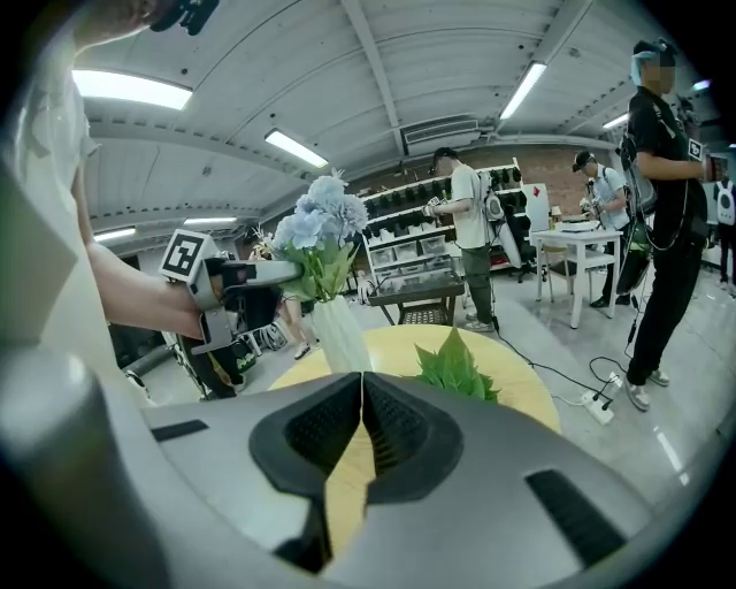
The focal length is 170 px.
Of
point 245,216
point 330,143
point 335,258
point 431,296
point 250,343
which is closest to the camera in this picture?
point 335,258

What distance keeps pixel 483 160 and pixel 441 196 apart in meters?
1.343

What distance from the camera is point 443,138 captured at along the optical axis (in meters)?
2.338

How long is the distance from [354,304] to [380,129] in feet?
10.376

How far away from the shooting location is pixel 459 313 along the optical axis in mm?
1899

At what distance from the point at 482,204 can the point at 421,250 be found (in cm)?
181.7

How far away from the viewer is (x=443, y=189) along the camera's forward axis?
103.11 inches

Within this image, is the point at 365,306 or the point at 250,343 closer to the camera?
the point at 250,343

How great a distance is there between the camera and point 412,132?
7.264 ft

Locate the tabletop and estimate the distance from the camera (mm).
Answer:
[506,387], 229 mm

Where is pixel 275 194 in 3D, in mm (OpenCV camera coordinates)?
(-2232, -2302, 3691)

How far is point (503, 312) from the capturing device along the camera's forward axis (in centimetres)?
162.4

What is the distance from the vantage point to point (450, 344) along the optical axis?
0.241 metres

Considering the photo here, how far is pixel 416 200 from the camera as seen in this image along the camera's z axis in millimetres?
2781

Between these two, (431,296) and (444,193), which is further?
(444,193)

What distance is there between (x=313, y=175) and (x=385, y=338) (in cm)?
411.2

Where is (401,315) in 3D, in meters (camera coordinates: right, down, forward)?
(0.323, 0.248, 1.542)

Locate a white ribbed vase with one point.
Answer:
(339, 335)

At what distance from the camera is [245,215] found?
3.805 meters
